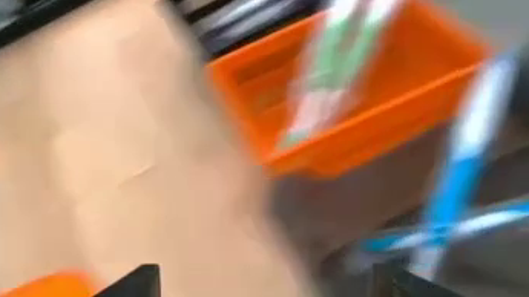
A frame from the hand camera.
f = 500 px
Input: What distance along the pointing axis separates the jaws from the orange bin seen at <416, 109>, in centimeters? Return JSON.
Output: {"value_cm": 19.6}
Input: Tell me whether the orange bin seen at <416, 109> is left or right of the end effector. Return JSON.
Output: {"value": "right"}
